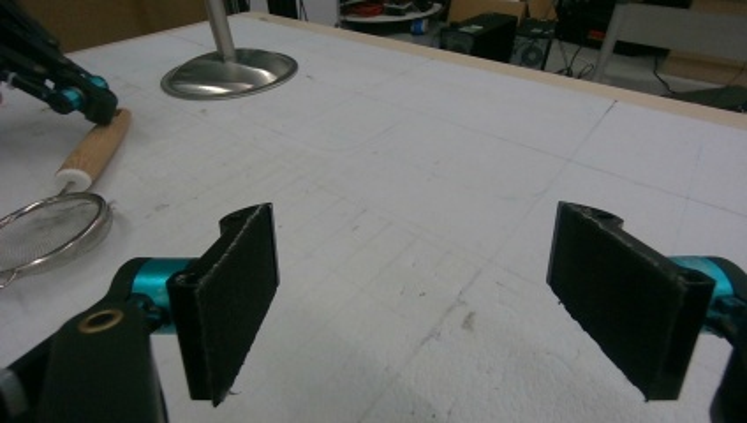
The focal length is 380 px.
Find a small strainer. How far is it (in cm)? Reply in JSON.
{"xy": [50, 231], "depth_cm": 22.9}
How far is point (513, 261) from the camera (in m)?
0.199
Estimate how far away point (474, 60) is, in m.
0.447
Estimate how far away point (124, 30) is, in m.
1.597
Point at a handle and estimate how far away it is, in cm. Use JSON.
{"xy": [81, 170], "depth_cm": 25.0}
